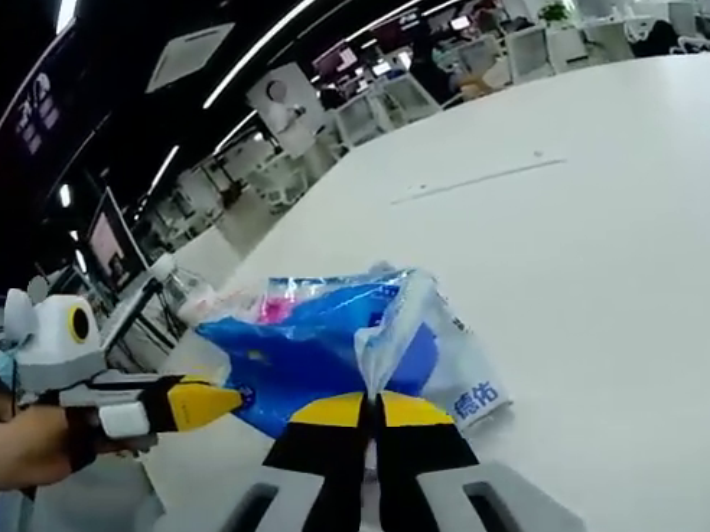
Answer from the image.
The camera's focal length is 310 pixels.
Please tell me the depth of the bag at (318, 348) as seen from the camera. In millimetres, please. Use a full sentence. Relative to the camera, the bag at (318, 348) sits at a depth of 136 millimetres.
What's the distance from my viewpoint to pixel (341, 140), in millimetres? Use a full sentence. From where the picture was taken, pixel (341, 140) is about 2951 millimetres away.
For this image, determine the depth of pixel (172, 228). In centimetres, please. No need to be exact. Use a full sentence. Along the camera's viewing axis, pixel (172, 228) is 488 centimetres out.
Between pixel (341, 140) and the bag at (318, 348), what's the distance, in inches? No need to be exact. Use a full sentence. The direct distance between pixel (341, 140) and the bag at (318, 348) works out to 123 inches.
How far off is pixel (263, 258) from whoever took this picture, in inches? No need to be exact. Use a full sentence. Pixel (263, 258) sits 28 inches from the camera.
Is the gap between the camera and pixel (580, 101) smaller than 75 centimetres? yes
